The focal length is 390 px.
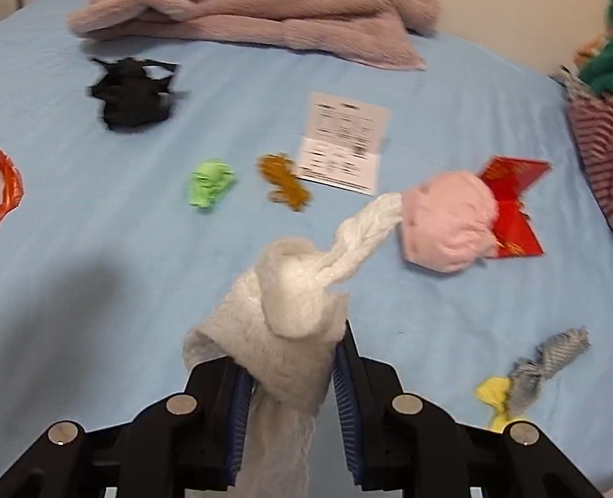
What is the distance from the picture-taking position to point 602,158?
0.43 meters

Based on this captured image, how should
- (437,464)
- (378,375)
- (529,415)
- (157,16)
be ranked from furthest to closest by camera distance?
(157,16)
(529,415)
(378,375)
(437,464)

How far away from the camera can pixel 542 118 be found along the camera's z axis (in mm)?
544

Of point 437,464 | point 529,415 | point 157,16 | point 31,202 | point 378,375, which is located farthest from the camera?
point 157,16

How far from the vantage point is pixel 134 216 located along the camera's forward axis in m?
0.36

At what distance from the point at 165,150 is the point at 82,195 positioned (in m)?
0.11

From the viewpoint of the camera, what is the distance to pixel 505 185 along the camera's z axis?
15.38 inches

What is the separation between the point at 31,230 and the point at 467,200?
1.413ft

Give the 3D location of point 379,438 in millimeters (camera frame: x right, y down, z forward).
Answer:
(15, 38, 70)

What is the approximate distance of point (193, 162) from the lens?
40.4cm

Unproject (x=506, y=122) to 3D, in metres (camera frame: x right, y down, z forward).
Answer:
(0.307, -0.190, 0.517)

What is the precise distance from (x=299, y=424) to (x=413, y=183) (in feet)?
1.18

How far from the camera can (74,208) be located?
1.168 ft

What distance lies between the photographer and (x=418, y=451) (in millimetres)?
63

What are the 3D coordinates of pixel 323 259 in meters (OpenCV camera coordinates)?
(0.005, 0.003, 0.106)

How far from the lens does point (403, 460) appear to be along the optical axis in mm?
66

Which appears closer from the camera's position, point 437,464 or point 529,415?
point 437,464

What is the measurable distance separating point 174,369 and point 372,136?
31.7 cm

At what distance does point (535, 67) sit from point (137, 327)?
0.86 metres

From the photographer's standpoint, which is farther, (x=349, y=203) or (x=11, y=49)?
(x=11, y=49)

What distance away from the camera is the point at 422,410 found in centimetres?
7.4

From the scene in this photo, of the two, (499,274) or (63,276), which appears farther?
(499,274)

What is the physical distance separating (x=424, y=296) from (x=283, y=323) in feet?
0.89
